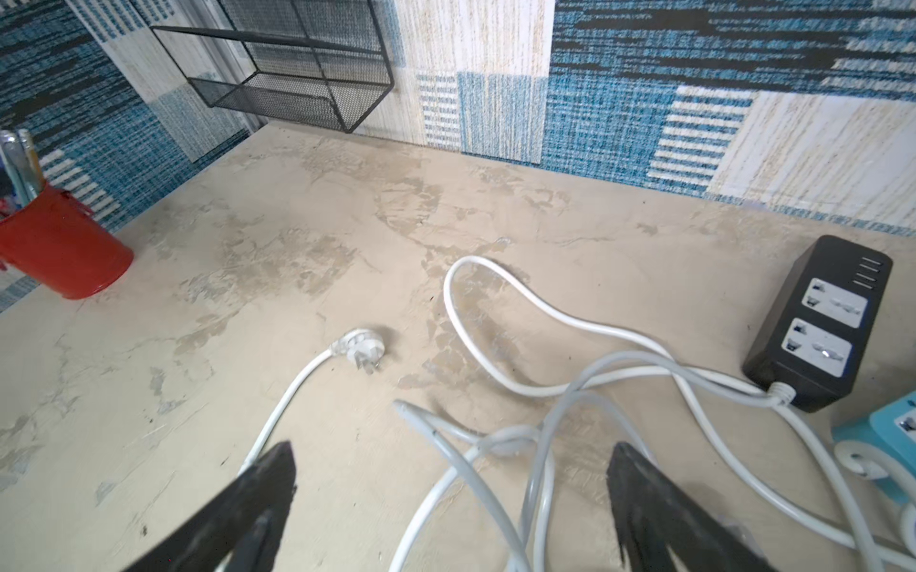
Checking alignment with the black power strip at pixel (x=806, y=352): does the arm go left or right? right
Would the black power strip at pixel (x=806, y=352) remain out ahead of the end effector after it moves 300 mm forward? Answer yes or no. no
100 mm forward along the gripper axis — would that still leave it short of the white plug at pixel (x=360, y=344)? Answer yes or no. yes
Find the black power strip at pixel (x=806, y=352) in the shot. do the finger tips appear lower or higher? lower
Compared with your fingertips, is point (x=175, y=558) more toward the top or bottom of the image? bottom
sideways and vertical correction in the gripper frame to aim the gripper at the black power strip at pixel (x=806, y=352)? right: 262 mm, then down: 62 mm
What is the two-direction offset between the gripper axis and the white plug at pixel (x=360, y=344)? left: 87 mm, then down: 93 mm
